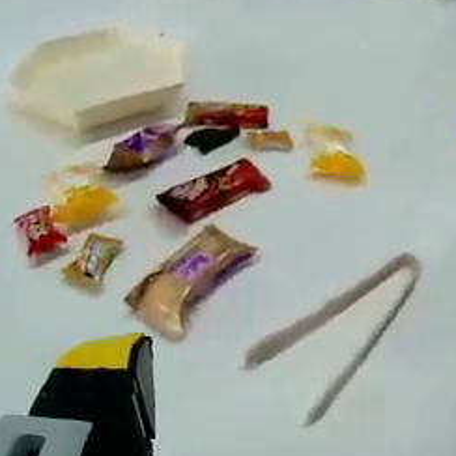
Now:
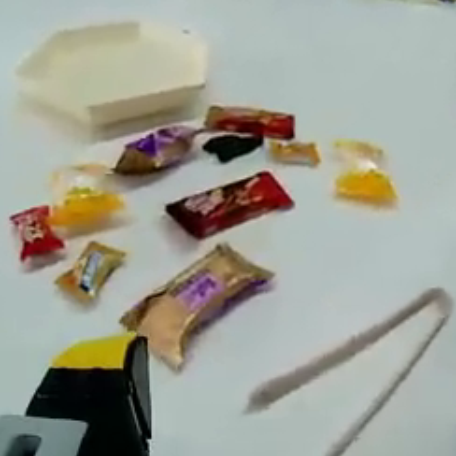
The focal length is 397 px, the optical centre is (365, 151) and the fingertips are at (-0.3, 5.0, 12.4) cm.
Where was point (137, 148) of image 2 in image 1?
[126, 146]
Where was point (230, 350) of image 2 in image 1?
[224, 316]
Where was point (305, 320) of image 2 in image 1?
[289, 286]
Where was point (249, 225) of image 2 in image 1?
[232, 207]
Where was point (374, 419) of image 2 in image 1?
[359, 370]
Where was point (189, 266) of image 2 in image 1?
[182, 246]
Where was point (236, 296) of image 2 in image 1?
[225, 269]
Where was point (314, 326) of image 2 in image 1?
[297, 291]
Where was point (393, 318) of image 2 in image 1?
[368, 282]
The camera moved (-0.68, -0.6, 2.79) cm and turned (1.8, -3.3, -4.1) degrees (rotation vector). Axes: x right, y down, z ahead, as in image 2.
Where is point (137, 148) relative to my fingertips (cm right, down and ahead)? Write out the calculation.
Same point in image 1: (126, 146)
Lens distortion: too large to triangulate
Estimated depth ≈ 24.9 cm
Right of the camera ≈ -16.2 cm
Down from the camera ≈ -0.2 cm
From the fingertips = (right, down, depth) − fingertips = (-16.2, -0.2, 24.9) − (-0.3, 5.0, 12.4) = (-15.9, -5.2, 12.5) cm
Is that point where the fingertips would close? no
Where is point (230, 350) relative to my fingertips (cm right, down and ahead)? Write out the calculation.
Same point in image 1: (224, 316)
Lens distortion: too large to triangulate
Estimated depth ≈ 18.0 cm
Right of the camera ≈ -7.0 cm
Down from the camera ≈ 10.4 cm
From the fingertips = (right, down, depth) − fingertips = (-7.0, 10.4, 18.0) − (-0.3, 5.0, 12.4) = (-6.7, 5.4, 5.6) cm
Is that point where the fingertips would close? no
